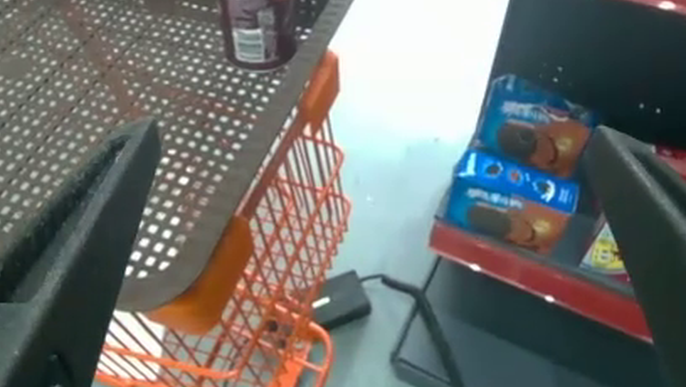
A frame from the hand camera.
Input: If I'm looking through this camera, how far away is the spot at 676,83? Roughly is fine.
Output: Roughly 70cm from the viewpoint.
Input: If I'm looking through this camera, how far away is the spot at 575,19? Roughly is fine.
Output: Roughly 75cm from the viewpoint.
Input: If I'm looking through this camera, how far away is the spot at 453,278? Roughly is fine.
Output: Roughly 115cm from the viewpoint.
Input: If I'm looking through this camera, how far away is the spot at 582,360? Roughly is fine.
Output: Roughly 106cm from the viewpoint.
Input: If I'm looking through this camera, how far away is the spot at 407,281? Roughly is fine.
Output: Roughly 120cm from the viewpoint.
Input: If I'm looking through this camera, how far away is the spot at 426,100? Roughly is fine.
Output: Roughly 151cm from the viewpoint.
